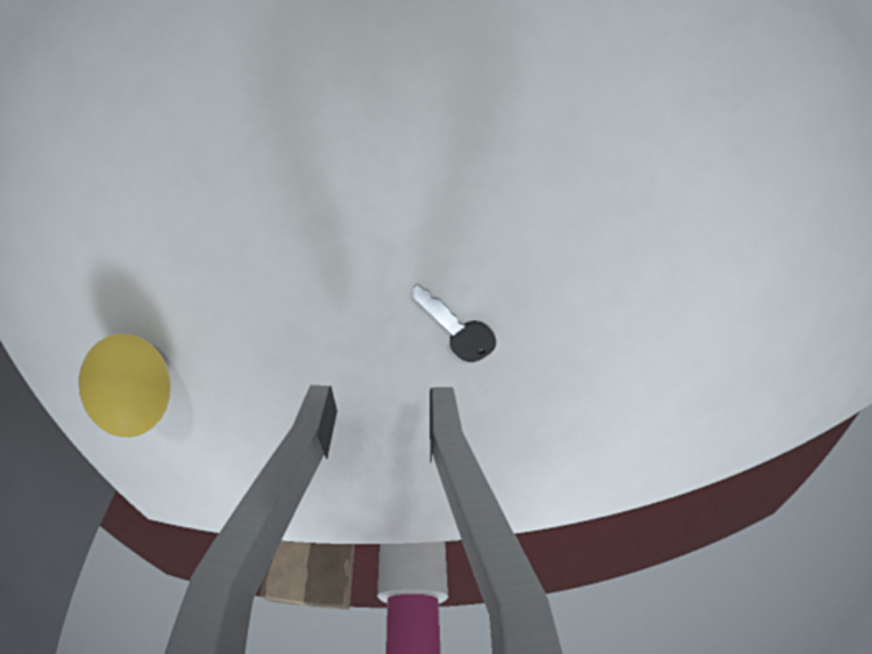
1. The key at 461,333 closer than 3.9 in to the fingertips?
Yes
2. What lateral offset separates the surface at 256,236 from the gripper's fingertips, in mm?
Left: 53 mm
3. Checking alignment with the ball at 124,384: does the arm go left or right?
Left
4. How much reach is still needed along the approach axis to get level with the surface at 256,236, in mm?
39 mm
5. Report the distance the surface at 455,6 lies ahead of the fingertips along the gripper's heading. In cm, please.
4.3 cm
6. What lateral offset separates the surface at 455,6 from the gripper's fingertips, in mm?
Right: 29 mm
